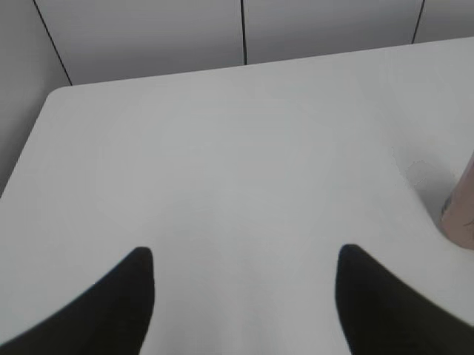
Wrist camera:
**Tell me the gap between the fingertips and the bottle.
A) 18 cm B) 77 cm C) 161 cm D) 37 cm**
D) 37 cm

